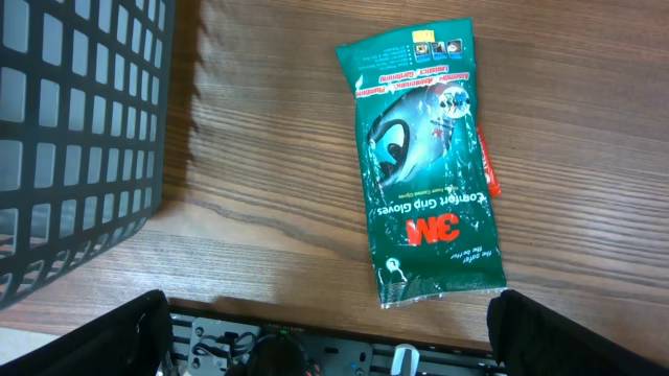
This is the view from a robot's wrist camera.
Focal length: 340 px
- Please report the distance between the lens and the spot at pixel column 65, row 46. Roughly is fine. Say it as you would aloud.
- Twenty-one centimetres.
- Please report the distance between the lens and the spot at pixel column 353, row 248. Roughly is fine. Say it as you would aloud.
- Thirty-nine centimetres.
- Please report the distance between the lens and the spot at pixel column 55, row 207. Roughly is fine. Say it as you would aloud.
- Twenty-one centimetres.
